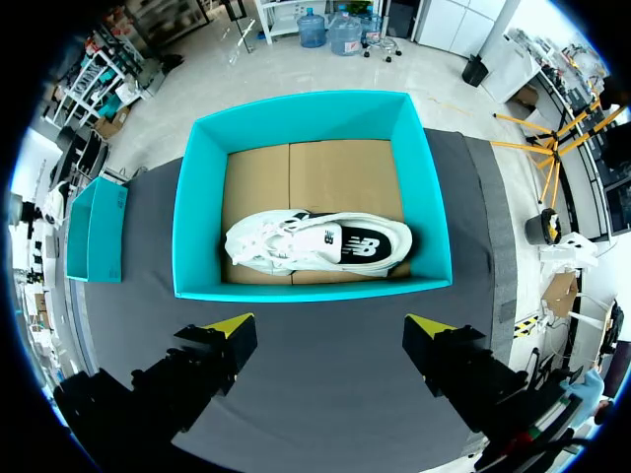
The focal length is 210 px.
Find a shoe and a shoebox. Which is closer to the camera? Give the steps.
Shoe: pixel (272, 241), depth ~ 28.2 cm
Shoebox: pixel (349, 150), depth ~ 38.3 cm
Depths: 28.2 < 38.3
Closer: shoe
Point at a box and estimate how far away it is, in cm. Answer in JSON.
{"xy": [290, 120], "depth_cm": 31.3}
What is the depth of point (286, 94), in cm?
130.5
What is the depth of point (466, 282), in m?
0.35
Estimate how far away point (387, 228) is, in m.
0.29
